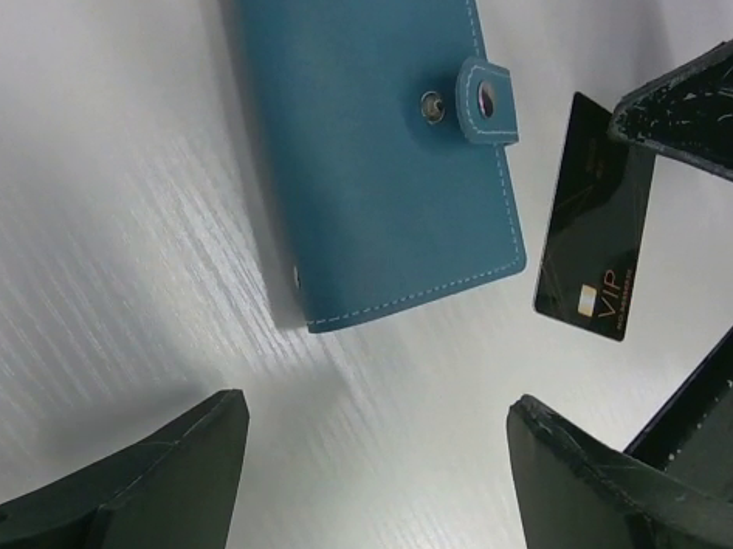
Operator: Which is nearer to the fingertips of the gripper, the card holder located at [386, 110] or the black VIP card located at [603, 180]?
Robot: card holder
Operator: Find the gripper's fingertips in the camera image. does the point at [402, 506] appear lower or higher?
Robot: lower
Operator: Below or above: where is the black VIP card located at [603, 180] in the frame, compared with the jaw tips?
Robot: above
